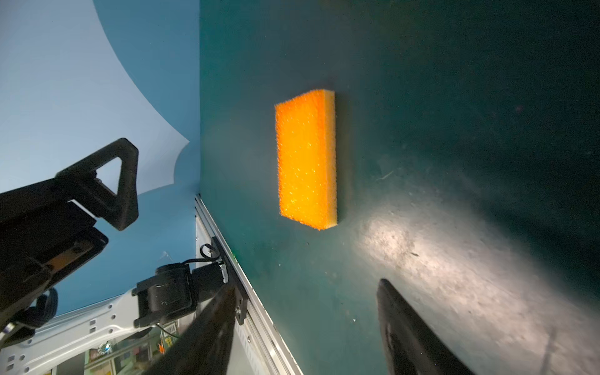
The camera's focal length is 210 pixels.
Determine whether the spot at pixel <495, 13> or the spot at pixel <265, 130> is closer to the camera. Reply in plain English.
It's the spot at pixel <495, 13>.
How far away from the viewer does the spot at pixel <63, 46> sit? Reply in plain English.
About 439 mm.
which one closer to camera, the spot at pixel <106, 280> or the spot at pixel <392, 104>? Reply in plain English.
That's the spot at pixel <392, 104>.
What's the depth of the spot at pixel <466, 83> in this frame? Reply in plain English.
About 113 mm from the camera.
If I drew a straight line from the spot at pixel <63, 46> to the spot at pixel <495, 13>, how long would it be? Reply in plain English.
I get 705 mm.
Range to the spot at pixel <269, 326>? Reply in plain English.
322 mm, roughly.
